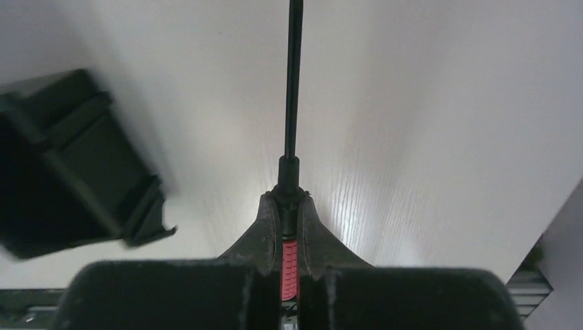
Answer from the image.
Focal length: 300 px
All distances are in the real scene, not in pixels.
Measured point to point, the point at (34, 100) and the point at (36, 78) are 2.9 inches apart.
Along the camera's viewing axis, the point at (407, 231) is 13.7 inches out.
Of the point at (95, 61) and the point at (40, 283), the one farther from the camera is the point at (40, 283).
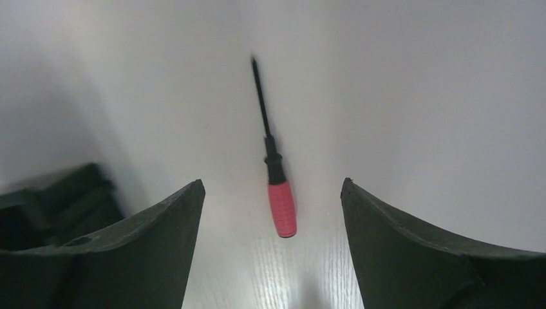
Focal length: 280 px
Measured point to point, the point at (201, 99) and the point at (293, 87) are 3.3 inches apart.
Along the camera's viewing axis, the point at (276, 293) is 12.7 inches out.
Of the point at (297, 294) and the point at (293, 87), the one farther from the camera is the point at (297, 294).
